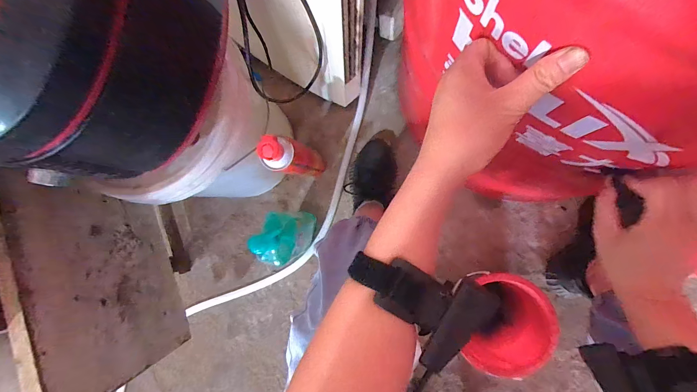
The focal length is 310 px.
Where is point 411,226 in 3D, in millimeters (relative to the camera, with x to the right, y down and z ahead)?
(44, 21, 218)

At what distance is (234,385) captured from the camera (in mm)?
821

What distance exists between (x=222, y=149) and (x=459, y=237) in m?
0.550

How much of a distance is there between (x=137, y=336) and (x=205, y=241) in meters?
0.346

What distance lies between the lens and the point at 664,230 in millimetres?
277

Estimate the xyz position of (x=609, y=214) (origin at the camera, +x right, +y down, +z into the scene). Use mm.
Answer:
(261, 19, 314)

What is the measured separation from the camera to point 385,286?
0.700ft

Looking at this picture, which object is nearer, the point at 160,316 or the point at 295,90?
the point at 160,316

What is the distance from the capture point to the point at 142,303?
56.6cm

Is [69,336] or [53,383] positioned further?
[69,336]

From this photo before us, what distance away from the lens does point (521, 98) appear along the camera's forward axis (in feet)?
0.713

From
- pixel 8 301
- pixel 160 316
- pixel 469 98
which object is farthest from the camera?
pixel 160 316

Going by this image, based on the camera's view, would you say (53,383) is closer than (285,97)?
Yes

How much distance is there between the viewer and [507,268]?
2.394 feet

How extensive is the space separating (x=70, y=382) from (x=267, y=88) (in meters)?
0.650

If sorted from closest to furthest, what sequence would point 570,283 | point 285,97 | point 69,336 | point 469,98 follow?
point 469,98 < point 69,336 < point 570,283 < point 285,97

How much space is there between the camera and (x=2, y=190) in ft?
1.285

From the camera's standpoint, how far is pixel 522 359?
1.963 ft

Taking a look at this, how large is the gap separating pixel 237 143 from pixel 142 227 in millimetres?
330

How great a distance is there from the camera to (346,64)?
0.634m

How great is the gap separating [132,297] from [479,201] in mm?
722

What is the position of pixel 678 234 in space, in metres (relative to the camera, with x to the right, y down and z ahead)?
(0.287, 0.033, 0.273)

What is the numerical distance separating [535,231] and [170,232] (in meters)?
0.902
